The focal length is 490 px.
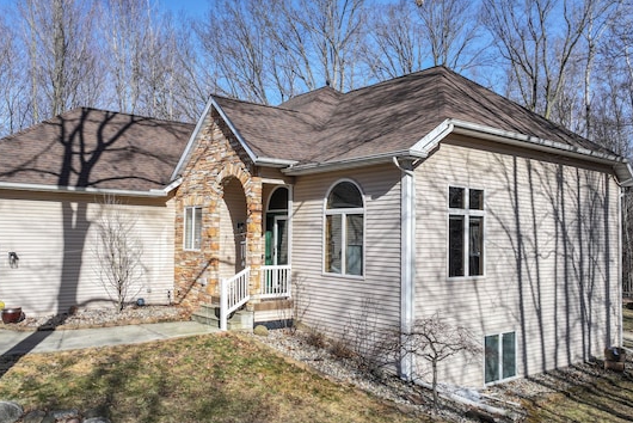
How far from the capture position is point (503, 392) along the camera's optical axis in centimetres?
996

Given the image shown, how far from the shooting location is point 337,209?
33.9 ft

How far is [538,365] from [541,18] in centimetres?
1989

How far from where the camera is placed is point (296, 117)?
44.3ft

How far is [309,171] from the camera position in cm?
1059

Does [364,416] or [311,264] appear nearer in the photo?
[364,416]

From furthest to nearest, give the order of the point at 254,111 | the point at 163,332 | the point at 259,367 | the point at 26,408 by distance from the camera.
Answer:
the point at 254,111 → the point at 163,332 → the point at 259,367 → the point at 26,408

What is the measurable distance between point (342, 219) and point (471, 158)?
9.47ft

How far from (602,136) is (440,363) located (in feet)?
80.8

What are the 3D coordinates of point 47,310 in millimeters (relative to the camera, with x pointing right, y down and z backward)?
(-6795, 2485, -11988)

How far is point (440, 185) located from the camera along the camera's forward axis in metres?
9.50

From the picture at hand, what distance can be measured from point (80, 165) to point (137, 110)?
1562 centimetres

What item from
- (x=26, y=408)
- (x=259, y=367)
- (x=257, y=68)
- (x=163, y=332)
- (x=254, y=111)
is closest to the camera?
(x=26, y=408)

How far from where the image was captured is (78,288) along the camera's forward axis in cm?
1247

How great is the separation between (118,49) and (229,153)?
64.7ft

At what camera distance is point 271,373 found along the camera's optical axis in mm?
8215

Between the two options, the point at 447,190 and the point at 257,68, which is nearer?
the point at 447,190

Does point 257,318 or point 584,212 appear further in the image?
point 584,212

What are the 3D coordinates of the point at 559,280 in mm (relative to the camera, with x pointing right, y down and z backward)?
(5798, 1645, -12011)

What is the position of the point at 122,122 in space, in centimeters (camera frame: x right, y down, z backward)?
(-651, -298, -1612)

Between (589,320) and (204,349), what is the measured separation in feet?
32.6

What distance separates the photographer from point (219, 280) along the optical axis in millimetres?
11735

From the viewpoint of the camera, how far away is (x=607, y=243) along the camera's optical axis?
13.6 meters
